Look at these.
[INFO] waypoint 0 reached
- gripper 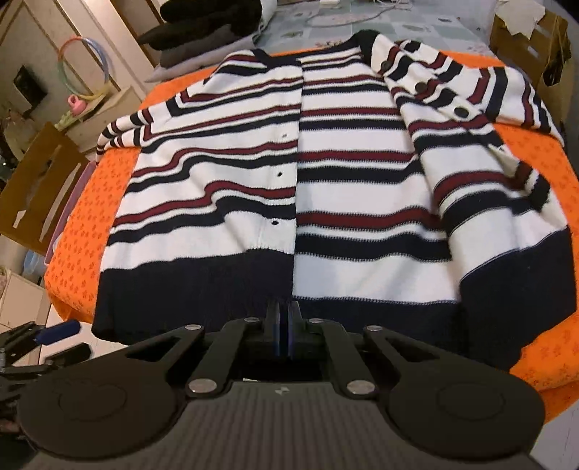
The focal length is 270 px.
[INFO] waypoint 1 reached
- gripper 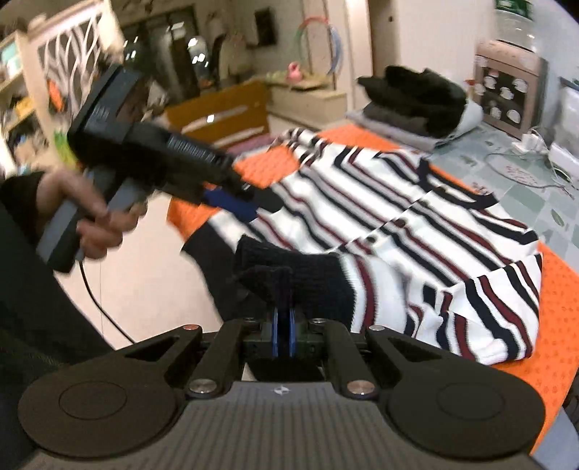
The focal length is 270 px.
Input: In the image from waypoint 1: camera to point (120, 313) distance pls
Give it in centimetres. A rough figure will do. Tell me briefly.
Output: In camera coordinates, point (120, 313) has a depth of 133 cm.
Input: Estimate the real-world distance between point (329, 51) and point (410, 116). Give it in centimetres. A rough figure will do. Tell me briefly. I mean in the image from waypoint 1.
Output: Going straight from point (329, 51) to point (410, 116) covers 273 cm.
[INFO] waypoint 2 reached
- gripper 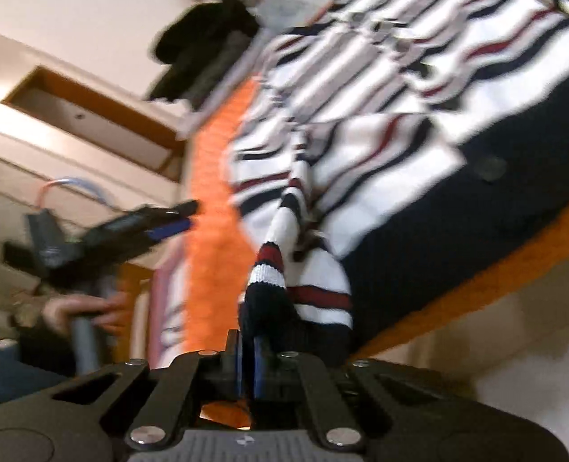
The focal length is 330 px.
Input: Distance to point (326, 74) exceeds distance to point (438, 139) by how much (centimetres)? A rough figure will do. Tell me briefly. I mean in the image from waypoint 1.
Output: The depth gap between point (438, 139) and the farther point (326, 74) is 218 cm.
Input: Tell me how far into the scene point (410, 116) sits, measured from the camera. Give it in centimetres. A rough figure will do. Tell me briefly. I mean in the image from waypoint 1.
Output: From the lens, point (410, 116) is about 58 cm away.
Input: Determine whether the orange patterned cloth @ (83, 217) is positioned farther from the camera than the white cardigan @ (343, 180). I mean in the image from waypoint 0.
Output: yes
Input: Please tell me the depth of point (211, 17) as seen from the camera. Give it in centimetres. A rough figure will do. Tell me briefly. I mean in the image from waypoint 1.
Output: The distance between the lens and point (211, 17) is 366 cm.
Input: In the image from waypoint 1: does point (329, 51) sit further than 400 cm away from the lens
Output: no
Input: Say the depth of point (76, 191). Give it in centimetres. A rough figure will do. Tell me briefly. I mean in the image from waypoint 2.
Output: Along the camera's viewing axis, point (76, 191) is 263 cm out.
